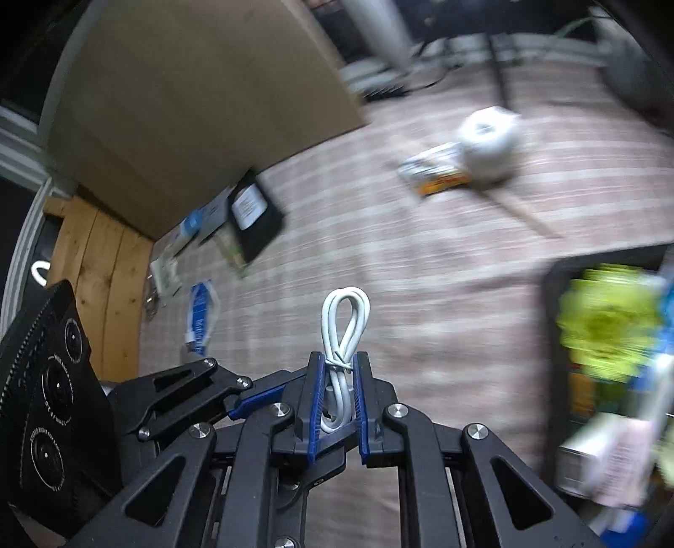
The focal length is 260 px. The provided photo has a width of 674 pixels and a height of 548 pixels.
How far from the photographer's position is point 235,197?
1.126 ft

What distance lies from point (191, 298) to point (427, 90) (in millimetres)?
452

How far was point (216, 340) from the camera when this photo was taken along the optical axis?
12.01 inches

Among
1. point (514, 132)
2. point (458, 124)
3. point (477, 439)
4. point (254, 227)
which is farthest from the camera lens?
point (254, 227)

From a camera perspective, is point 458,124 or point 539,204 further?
point 458,124

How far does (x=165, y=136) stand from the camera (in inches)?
10.84

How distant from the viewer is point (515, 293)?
0.540ft

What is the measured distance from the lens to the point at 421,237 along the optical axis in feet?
0.70

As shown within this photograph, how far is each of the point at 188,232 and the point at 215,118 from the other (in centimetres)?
19.9

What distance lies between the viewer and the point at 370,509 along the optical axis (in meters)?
0.17

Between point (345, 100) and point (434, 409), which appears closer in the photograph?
point (434, 409)

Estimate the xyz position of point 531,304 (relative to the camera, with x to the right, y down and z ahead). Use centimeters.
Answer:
(14.8, 1.3, 15.6)

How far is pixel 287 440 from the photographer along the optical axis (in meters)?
0.06

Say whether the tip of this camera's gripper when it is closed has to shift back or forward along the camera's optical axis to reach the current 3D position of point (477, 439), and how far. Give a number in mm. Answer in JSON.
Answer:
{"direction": "back", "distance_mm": 71}

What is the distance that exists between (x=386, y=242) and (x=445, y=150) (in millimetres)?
113

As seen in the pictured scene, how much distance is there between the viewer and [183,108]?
0.793ft

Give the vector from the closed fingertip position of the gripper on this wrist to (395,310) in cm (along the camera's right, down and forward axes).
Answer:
(4.7, -1.8, 7.9)

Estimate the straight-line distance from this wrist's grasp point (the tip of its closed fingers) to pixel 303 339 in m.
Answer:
0.12

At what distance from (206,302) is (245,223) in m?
0.12

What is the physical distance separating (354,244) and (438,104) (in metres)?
0.21

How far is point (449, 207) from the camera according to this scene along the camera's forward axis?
0.21 meters

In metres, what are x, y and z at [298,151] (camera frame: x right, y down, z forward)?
(-0.054, -0.190, 0.324)

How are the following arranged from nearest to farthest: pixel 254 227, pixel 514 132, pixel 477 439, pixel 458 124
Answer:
1. pixel 477 439
2. pixel 514 132
3. pixel 458 124
4. pixel 254 227

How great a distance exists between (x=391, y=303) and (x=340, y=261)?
0.07m

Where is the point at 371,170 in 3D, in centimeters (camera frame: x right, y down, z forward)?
(3.7, -12.5, 25.8)

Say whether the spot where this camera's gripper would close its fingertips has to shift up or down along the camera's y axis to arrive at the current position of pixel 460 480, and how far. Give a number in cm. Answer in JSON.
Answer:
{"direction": "down", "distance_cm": 1.9}

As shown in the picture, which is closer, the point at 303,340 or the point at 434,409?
the point at 434,409
